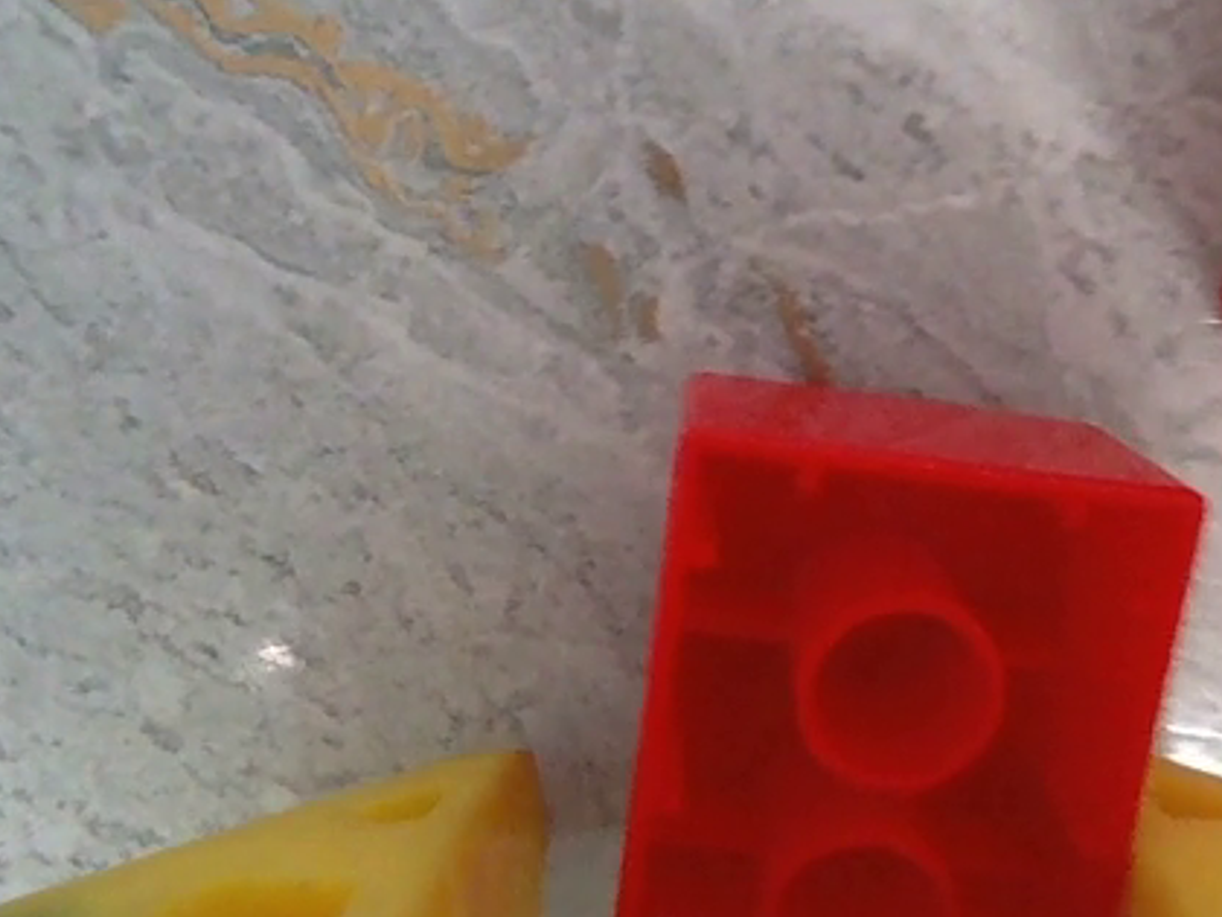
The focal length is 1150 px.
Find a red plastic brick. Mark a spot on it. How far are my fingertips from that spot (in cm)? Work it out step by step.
Where the fingertips would meet: at (789, 813), depth ≈ 9.3 cm
Red plastic brick: at (917, 612), depth ≈ 6.7 cm
Ahead = object depth − fingertip depth = 6.7 − 9.3 = -2.6 cm
Right of the fingertips ≈ 0.7 cm
Down from the fingertips ≈ -2.2 cm
Distance = √(ahead² + right² + down²) = √((-2.6)² + 0.7² + (-2.2)²) = 3.5 cm
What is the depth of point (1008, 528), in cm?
6.6
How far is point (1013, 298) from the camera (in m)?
0.088
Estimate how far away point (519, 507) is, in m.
0.089
